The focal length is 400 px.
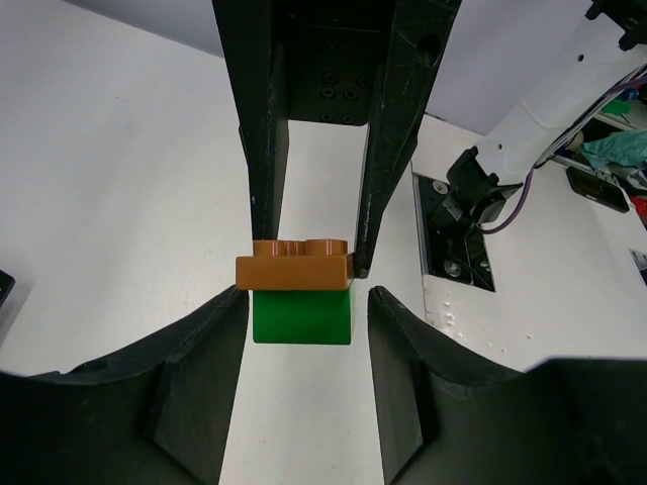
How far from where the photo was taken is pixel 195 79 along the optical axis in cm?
61.8

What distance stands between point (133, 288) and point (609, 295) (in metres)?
0.76

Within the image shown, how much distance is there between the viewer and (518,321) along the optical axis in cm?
57.6

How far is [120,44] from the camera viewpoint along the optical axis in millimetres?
603

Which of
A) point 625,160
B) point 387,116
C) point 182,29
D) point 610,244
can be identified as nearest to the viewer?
point 387,116

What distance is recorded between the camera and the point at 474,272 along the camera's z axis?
0.60 meters

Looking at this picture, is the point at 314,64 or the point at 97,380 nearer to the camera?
the point at 97,380

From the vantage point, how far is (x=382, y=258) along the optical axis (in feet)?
1.81

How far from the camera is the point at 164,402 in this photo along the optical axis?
72mm

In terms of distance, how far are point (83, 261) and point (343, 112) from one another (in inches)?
13.77

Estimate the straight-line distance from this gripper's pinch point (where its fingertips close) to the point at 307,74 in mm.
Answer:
92

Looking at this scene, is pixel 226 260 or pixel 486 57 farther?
pixel 486 57

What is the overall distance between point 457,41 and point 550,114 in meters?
0.34

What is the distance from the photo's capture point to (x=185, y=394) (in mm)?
83

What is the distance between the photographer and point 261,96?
12.9 centimetres

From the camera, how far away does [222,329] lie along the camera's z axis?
11.2 centimetres

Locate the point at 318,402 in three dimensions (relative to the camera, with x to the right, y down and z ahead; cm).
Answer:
(-0.1, 16.2, 41.4)

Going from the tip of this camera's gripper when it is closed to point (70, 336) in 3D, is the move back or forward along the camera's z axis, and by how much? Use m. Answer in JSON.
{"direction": "forward", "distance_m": 0.217}

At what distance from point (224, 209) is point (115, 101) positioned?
8.80 inches

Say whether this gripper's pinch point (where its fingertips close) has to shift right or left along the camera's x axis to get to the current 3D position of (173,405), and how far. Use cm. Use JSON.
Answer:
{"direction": "left", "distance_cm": 2.3}

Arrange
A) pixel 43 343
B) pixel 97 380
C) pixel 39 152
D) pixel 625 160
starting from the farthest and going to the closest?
pixel 625 160
pixel 39 152
pixel 43 343
pixel 97 380

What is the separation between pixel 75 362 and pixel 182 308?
0.11m

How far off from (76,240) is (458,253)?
508 millimetres

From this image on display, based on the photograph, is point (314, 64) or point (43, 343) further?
point (43, 343)

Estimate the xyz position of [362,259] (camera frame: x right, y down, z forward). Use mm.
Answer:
(16, 4, 145)

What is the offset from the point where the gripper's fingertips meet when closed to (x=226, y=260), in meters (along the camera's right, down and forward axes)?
(-0.104, -0.003, 0.317)

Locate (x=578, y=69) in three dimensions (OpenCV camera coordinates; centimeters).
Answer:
(25.8, -17.9, 38.8)
